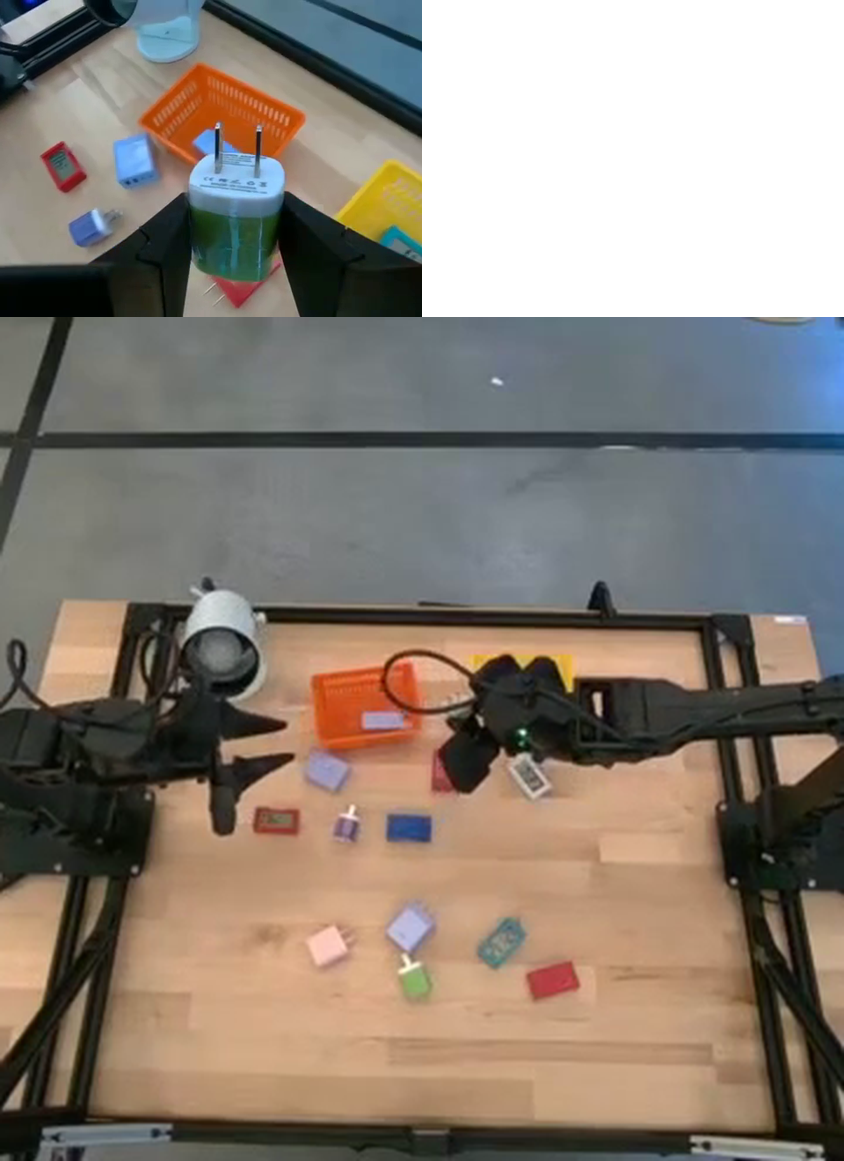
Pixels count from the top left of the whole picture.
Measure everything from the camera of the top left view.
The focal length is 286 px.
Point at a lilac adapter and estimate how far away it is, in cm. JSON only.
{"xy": [133, 160], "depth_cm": 33.4}
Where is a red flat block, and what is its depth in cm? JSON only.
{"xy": [64, 166], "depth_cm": 36.0}
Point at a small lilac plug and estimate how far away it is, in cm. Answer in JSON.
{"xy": [92, 225], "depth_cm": 30.0}
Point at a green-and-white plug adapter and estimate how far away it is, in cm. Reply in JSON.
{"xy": [235, 216], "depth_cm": 8.6}
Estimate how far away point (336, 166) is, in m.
0.33
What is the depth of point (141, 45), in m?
0.46
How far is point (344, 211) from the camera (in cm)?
24.5
